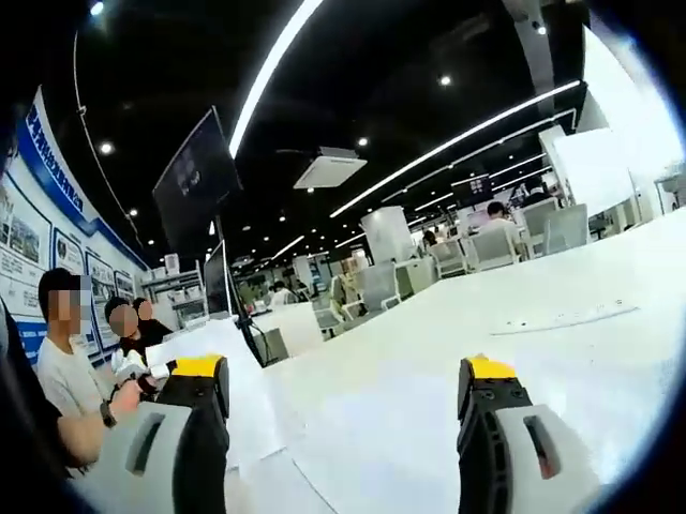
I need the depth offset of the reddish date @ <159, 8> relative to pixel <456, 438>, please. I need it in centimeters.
No reddish date in view, so I can't say.

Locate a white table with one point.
<429, 364>

